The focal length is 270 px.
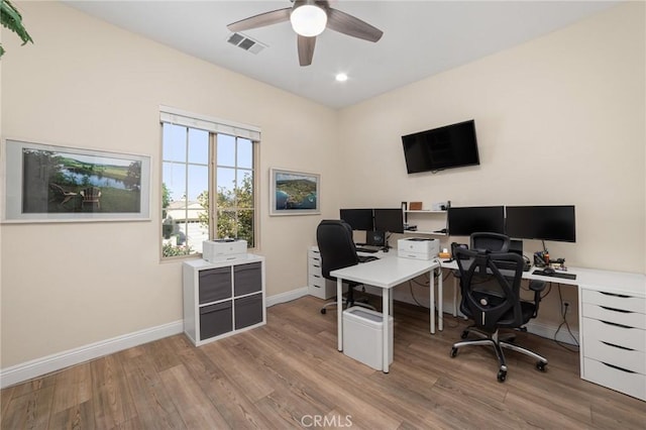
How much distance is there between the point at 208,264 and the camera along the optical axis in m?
2.78

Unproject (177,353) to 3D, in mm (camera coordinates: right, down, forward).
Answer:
(-1363, 1297, 2512)

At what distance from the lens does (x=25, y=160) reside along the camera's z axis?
2125 millimetres

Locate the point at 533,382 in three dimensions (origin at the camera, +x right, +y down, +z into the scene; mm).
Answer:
(1609, 1277, 2055)

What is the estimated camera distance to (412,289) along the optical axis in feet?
12.3

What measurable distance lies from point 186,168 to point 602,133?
13.6 feet

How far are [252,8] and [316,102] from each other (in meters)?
2.11

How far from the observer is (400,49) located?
2.92m

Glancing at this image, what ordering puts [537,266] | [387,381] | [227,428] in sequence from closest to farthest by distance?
[227,428]
[387,381]
[537,266]

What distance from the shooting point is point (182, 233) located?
3.04m

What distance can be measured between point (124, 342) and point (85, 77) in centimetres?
246

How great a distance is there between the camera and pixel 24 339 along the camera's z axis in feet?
6.98

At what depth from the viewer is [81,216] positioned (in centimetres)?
236

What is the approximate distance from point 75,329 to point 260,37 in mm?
3195

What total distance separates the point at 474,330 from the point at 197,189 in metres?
3.36

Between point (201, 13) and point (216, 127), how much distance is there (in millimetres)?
1119

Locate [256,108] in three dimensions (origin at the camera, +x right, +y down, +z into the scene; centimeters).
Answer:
(-89, -143, 360)

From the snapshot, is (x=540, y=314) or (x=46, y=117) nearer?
(x=46, y=117)

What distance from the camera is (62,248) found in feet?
7.50

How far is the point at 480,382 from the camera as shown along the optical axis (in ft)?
6.77

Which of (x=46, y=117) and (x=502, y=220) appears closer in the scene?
(x=46, y=117)

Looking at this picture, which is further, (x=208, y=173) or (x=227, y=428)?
(x=208, y=173)

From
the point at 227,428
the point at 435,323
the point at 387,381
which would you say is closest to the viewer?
the point at 227,428
